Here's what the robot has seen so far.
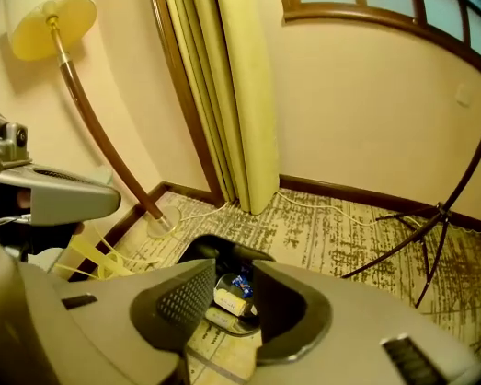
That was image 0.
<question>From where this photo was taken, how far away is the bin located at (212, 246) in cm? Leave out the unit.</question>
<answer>43.9</answer>
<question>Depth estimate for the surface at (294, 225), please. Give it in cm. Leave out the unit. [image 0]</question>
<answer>72.7</answer>
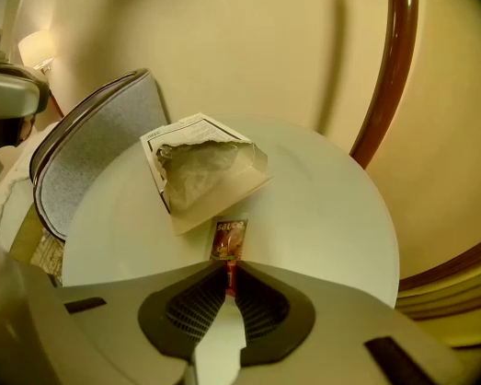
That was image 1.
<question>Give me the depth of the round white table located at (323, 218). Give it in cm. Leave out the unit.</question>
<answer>14.6</answer>
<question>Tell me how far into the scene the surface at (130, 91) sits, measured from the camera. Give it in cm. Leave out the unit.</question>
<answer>28.5</answer>
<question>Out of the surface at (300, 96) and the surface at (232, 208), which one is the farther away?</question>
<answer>surface at (300, 96)</answer>
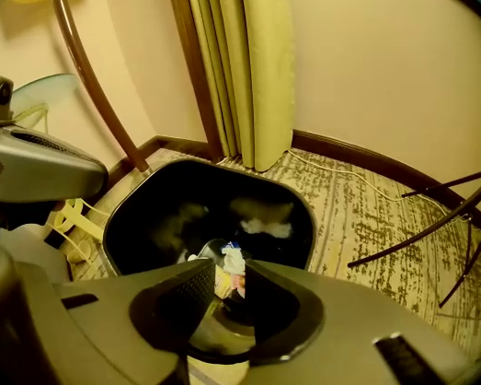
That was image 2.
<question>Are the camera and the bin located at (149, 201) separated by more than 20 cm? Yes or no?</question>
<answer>Yes.</answer>
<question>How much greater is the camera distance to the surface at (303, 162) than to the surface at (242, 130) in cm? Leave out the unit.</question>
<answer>14.0</answer>
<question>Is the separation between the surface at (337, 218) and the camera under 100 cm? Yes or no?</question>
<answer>Yes.</answer>
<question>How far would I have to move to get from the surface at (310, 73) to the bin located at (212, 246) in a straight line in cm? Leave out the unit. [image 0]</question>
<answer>79.1</answer>
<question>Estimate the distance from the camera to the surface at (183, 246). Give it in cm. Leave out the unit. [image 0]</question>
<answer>73.8</answer>
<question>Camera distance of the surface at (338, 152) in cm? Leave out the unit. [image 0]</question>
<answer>62.9</answer>
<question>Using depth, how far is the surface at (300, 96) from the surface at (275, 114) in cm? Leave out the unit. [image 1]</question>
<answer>12.6</answer>
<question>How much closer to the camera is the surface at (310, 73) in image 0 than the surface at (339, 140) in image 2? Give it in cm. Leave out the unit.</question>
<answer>14.6</answer>
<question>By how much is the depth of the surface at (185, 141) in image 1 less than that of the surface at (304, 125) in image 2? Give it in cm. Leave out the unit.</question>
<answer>45.7</answer>
